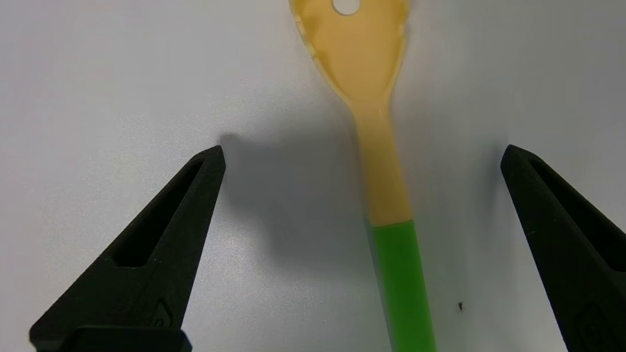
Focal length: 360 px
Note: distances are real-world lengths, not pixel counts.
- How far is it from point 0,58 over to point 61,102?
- 26 mm
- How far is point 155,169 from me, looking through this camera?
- 136 mm
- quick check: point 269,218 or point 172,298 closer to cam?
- point 172,298
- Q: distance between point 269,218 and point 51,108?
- 89 mm
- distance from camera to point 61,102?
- 135 mm
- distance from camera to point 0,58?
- 134 mm
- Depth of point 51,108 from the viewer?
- 135 mm
